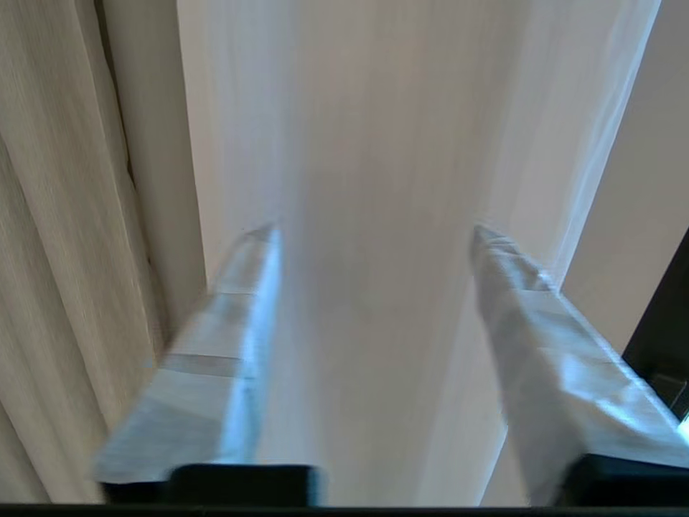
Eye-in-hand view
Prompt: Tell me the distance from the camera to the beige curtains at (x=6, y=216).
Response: 32.1 centimetres.

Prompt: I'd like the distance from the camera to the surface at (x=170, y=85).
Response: 30.7 centimetres.

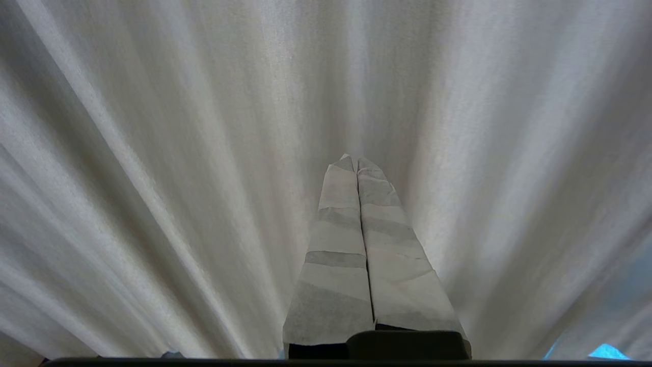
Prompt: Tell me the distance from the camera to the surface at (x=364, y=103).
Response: 17.6 centimetres.

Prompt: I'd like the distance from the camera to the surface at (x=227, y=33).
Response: 15.3 centimetres.

